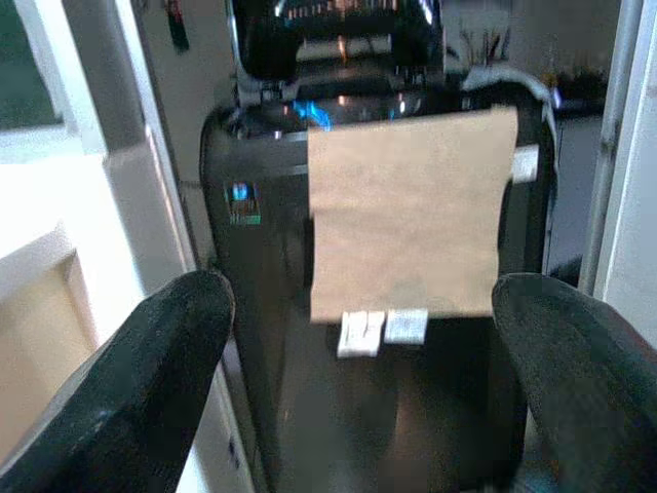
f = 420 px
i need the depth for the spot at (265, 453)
The camera is 743 mm from the spot at (265, 453).
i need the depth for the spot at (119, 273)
The camera is 412 mm from the spot at (119, 273).
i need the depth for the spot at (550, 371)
The camera is 76 mm from the spot at (550, 371).
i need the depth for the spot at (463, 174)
The camera is 552 mm from the spot at (463, 174).
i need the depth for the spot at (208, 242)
The camera is 570 mm from the spot at (208, 242).
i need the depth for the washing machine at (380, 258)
The camera is 572 mm from the washing machine at (380, 258).
